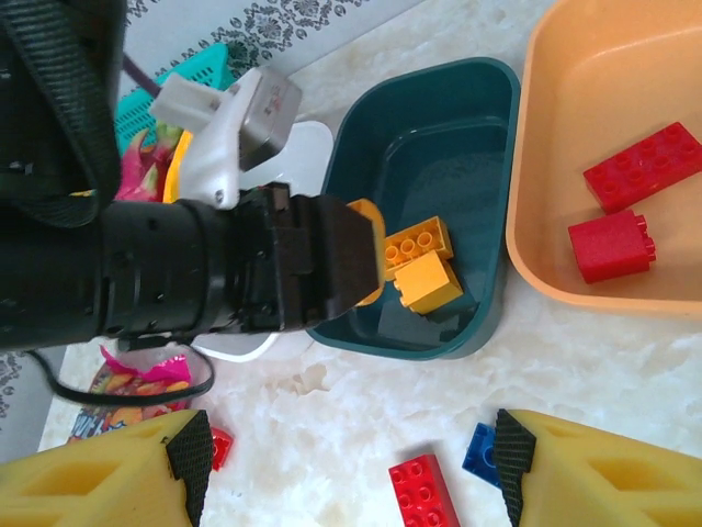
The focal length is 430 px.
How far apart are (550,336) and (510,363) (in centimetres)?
3.4

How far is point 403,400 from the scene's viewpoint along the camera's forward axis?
1.139 feet

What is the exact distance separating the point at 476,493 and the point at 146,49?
64.4 cm

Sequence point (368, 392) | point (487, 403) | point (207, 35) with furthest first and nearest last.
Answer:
point (207, 35)
point (368, 392)
point (487, 403)

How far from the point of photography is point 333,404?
15.01 inches

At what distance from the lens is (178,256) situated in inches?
6.49

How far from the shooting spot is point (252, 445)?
1.365 feet

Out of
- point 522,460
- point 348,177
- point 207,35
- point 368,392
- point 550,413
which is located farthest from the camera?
point 207,35

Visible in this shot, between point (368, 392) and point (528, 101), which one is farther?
point (368, 392)

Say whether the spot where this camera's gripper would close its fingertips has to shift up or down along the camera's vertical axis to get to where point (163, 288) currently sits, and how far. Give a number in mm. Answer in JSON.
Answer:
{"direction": "up", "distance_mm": 28}

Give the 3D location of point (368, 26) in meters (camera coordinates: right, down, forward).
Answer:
(0.021, -0.302, 0.537)

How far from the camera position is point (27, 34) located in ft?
0.345

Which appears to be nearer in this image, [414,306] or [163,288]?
[163,288]

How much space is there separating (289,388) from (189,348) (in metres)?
0.172

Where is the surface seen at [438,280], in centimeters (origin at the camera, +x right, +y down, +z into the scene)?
(6.6, 0.9, 32.9)

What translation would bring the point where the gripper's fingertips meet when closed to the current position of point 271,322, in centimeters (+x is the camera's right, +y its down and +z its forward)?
(-3.4, -1.3, 8.6)

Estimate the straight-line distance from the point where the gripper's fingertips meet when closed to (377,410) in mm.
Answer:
276

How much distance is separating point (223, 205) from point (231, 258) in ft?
0.080

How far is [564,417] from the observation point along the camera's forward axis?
280mm

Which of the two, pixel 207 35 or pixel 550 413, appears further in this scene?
pixel 207 35

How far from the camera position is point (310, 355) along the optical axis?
0.414m

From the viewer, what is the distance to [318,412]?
0.387 meters

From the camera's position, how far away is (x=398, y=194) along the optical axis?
420 mm

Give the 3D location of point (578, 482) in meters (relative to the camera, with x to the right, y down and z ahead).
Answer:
(0.033, 0.031, 0.062)

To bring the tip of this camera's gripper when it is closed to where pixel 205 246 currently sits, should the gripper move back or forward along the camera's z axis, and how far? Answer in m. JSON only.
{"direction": "forward", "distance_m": 0.081}

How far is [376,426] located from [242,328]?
0.664 feet

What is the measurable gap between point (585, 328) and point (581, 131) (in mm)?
157
